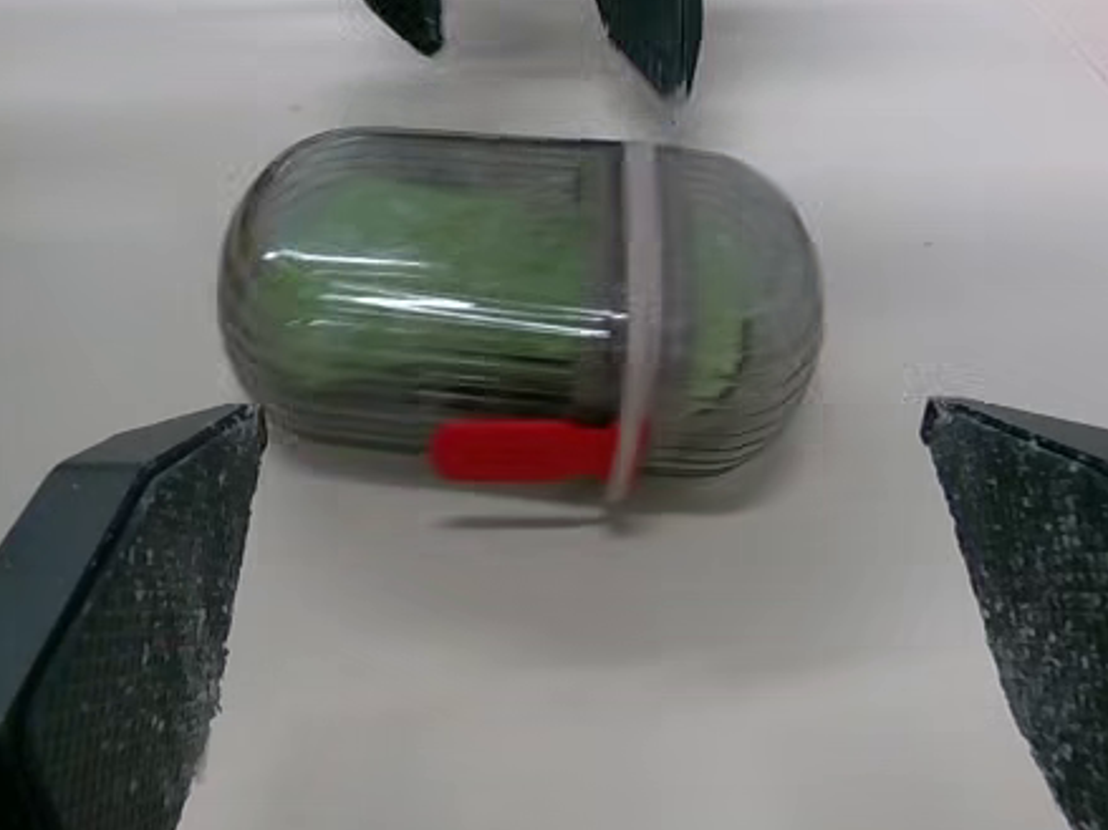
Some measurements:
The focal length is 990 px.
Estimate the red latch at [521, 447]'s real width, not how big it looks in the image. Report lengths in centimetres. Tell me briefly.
In reality, the red latch at [521, 447] is 1.1 cm wide.
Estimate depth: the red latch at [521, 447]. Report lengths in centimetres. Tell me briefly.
The distance between the lens and the red latch at [521, 447] is 16.1 cm.
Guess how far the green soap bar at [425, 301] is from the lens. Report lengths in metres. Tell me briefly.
The distance between the lens and the green soap bar at [425, 301] is 0.158 m.
